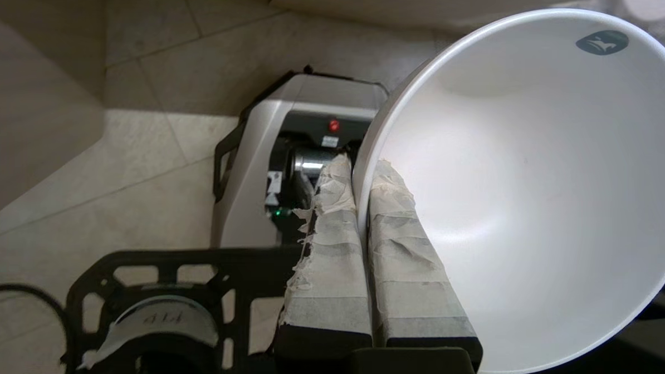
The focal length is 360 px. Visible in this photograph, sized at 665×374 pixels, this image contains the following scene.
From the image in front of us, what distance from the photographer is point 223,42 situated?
1.07 m

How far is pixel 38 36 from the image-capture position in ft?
1.95

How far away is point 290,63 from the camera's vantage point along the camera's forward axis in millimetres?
1148

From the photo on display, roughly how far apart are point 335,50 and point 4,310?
135.2 cm

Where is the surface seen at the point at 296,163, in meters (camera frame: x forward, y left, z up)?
(1.027, 0.102, 0.065)

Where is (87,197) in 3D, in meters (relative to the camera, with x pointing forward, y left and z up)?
(1.094, 0.751, -0.033)

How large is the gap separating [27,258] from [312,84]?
1.03 meters

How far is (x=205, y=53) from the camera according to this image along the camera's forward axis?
3.509 ft

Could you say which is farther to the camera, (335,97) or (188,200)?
(188,200)

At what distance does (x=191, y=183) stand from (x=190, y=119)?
20.6cm

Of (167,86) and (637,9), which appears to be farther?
(167,86)

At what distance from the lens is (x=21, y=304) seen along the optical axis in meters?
1.14

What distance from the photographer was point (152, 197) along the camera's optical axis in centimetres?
114.8

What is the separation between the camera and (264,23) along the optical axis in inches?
42.91

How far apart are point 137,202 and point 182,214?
0.14 metres

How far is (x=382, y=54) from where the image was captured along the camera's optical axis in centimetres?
122.9

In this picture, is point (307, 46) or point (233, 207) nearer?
point (233, 207)

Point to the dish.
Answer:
(528, 182)
